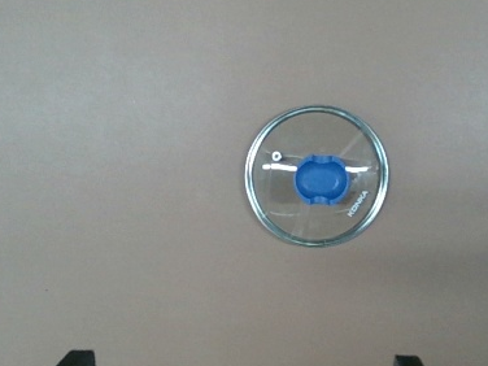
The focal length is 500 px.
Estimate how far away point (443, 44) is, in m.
0.604
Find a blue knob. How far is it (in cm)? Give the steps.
Location: (322, 181)
Edge pixels: (295, 179), (349, 179)
Size in the image = 349 - 295 = 54 px
Real size ~ 6.0 cm
Depth = focal length * real size / size in the image = 500 * 6.0 / 54 = 55.6 cm
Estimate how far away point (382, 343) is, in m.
0.637
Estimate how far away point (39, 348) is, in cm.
63.0
